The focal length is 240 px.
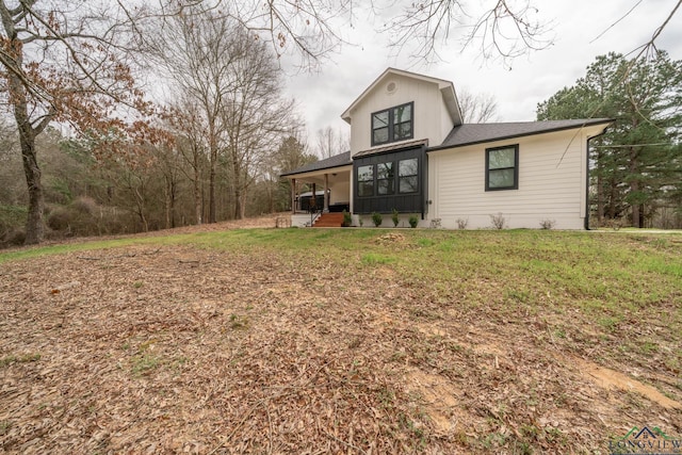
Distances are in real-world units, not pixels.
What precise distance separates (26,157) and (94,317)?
12741 millimetres

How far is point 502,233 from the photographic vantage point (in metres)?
6.52

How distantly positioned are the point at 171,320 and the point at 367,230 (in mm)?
6780

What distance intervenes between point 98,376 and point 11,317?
7.31ft

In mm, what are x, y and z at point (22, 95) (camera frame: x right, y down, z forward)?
(-5054, -2100, 3789)

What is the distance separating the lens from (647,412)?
4.47 ft

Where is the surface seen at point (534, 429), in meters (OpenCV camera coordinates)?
(1.01, 1.05, 1.24)

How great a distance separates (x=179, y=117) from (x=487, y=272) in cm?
640

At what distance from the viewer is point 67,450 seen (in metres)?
1.15

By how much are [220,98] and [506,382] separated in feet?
60.8

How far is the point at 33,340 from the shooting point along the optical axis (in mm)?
2172

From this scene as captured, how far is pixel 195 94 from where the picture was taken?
14.6m

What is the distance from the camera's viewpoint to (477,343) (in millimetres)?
2047

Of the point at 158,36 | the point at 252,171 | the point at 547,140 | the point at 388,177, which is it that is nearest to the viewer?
the point at 158,36

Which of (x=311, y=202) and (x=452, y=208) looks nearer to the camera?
(x=452, y=208)

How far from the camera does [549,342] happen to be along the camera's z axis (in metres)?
2.07

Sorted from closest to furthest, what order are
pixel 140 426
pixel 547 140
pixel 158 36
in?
pixel 140 426 → pixel 158 36 → pixel 547 140

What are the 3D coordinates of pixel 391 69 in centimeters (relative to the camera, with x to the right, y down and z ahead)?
(212, -660, 998)

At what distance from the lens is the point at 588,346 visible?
201cm

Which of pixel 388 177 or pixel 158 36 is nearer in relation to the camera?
pixel 158 36

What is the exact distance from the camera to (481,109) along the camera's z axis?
74.2 feet

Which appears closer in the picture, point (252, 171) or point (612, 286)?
point (612, 286)

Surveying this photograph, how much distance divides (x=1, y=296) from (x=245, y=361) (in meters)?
4.23
